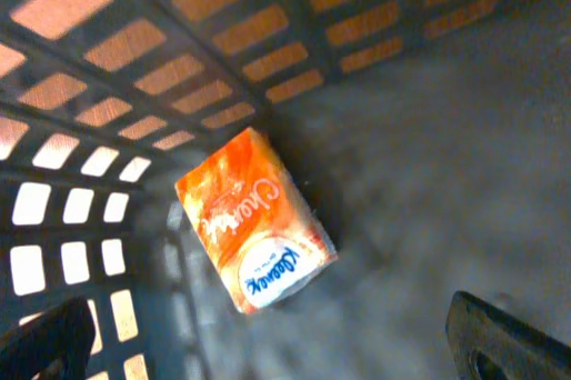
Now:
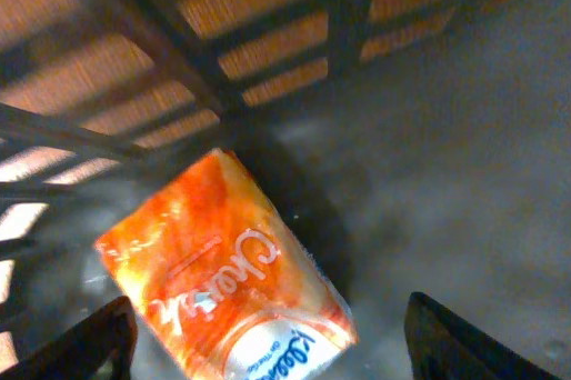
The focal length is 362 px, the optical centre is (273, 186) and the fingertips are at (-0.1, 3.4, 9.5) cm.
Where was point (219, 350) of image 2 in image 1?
[238, 255]
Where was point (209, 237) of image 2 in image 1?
[238, 180]
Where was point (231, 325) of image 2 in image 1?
[246, 238]
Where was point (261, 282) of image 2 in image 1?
[267, 211]
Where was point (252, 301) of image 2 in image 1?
[261, 224]
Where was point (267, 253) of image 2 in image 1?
[272, 193]
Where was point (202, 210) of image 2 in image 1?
[236, 164]
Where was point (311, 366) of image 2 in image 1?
[297, 275]
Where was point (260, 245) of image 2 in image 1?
[269, 187]
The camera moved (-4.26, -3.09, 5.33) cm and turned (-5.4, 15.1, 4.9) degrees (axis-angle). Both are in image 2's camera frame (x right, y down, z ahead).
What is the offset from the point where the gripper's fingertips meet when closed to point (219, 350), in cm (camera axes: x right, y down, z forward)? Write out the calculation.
Same point in image 1: (238, 255)
Lens distortion: small
With the camera's turn undone = (238, 255) rotated by (5.4, -15.1, -4.9) degrees = (143, 230)
Shift in y = 230 - 350 = -120 px
Pixels from centre = 230 - 186 = 44 px
Depth = (focal length * move down - pixels from centre * move ahead) / shift = (362 * (-3.09) - 44 * 5.33) / (-120) = (-1118.58 - 234.52) / (-120) = -1353.1 / (-120) = 11.3 cm
Right of the camera = (x - centre x) * depth / focal length = (219 - 273) * 11.3 / 362 = -1.7 cm
Down from the camera = (y - centre y) * depth / focal length = (350 - 186) * 11.3 / 362 = 5.1 cm
From the fingertips = (right, down, depth) - fingertips = (-1.7, 5.1, 11.3) - (-0.1, 3.4, 9.5) = (-1.6, 1.7, 1.8) cm
Is that point where the fingertips would close? no
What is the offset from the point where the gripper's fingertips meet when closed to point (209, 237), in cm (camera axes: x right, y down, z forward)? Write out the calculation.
Same point in image 1: (238, 180)
Lens distortion: small
With the camera's turn undone = (238, 180) rotated by (5.4, -15.1, -4.9) degrees = (134, 152)
Shift in y = 152 - 237 = -85 px
Pixels from centre = 152 - 186 = -34 px
Depth = (focal length * move down - pixels from centre * move ahead) / shift = (362 * (-3.09) - (-34) * 5.33) / (-85) = (-1118.58 - (-181.22)) / (-85) = -937.36 / (-85) = 11.0 cm
Right of the camera = (x - centre x) * depth / focal length = (209 - 273) * 11.0 / 362 = -1.9 cm
Down from the camera = (y - centre y) * depth / focal length = (237 - 186) * 11.0 / 362 = 1.5 cm
From the fingertips = (right, down, depth) - fingertips = (-1.9, 1.5, 11.0) - (-0.1, 3.4, 9.5) = (-1.8, -1.9, 1.5) cm
Is that point where the fingertips would close? no
